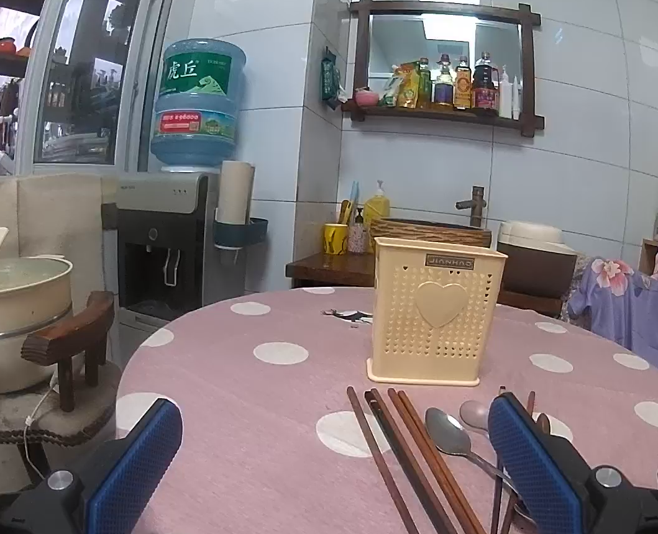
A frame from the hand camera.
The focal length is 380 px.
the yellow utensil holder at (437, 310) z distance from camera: 39 cm
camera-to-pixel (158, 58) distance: 107 cm
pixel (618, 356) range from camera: 49 cm
